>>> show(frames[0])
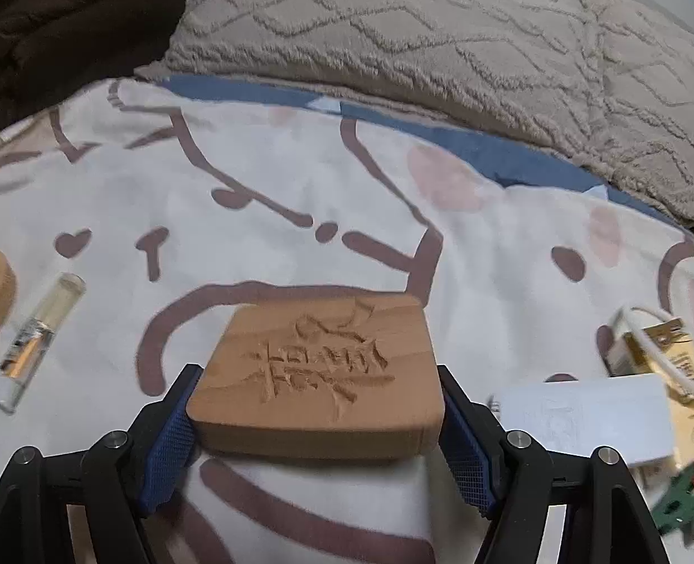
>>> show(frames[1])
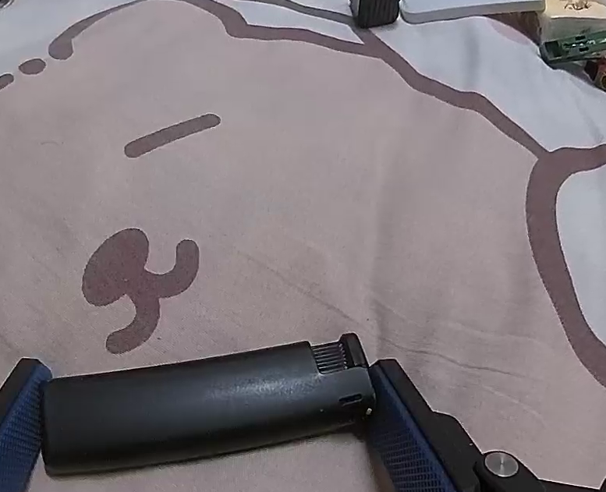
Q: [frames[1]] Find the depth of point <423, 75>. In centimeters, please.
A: The depth is 19.2 cm.
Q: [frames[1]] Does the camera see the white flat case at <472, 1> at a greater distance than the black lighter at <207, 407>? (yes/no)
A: Yes
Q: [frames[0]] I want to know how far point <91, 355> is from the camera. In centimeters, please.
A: Its depth is about 11.4 cm.
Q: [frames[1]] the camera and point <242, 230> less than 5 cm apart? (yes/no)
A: No
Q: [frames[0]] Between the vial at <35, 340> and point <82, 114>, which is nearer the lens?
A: That's the vial at <35, 340>.
